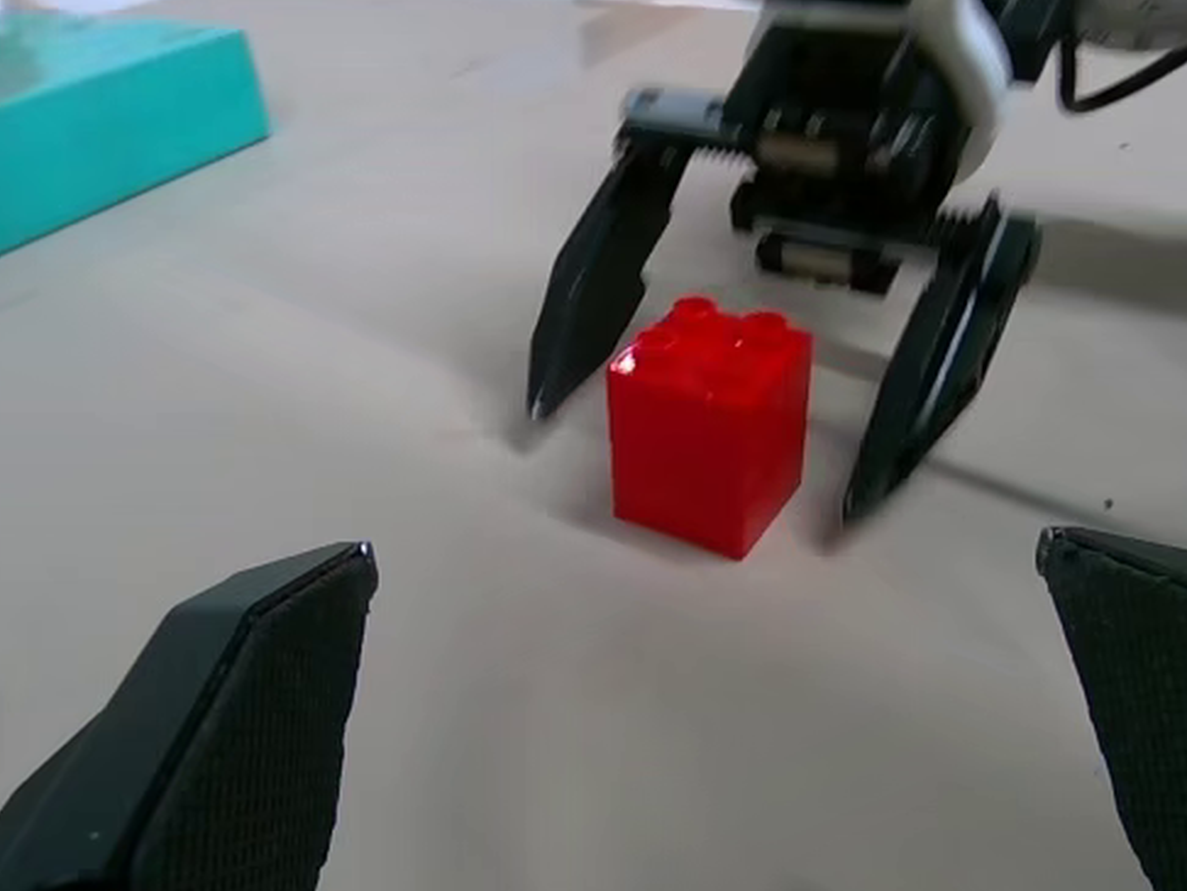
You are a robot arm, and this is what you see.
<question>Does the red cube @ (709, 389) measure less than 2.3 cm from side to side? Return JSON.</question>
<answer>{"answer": false}</answer>
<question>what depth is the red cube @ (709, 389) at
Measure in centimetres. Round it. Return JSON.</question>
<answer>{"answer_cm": 18}</answer>
